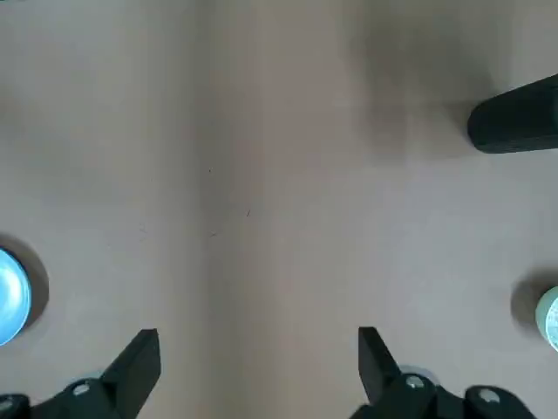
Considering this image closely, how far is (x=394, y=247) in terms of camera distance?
2.003 feet

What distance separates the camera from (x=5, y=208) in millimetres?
591

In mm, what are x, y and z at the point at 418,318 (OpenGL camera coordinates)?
(257, -199, -623)

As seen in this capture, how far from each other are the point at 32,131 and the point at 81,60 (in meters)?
0.15

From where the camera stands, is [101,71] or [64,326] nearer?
[101,71]

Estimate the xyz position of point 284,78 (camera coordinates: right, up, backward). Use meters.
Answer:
(0.008, 0.229, -0.581)

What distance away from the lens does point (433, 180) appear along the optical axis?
60.1 cm

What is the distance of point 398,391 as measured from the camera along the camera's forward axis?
96 millimetres

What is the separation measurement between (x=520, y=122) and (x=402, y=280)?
31.2 cm

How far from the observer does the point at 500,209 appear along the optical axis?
0.61 meters

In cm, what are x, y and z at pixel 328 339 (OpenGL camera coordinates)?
(8.9, -23.7, -62.3)

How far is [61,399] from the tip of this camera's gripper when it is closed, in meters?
0.08

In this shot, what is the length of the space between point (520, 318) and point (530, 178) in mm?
260

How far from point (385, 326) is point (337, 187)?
0.27 metres

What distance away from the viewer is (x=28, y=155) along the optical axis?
58.4 cm

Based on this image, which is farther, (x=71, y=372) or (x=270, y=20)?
(x=71, y=372)

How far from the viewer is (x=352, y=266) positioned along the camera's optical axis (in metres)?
0.61

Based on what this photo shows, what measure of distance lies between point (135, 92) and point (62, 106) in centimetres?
12.9

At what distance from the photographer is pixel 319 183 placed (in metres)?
0.60

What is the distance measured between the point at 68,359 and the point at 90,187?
32.1cm

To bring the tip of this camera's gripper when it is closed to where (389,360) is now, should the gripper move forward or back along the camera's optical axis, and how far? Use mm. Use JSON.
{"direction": "back", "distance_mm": 44}

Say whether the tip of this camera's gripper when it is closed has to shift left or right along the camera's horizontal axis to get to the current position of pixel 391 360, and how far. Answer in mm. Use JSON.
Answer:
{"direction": "right", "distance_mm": 46}

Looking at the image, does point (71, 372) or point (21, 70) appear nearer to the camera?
point (21, 70)

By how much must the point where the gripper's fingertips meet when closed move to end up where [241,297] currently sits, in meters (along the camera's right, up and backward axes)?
(-0.061, -0.102, -0.457)

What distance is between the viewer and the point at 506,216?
610 mm
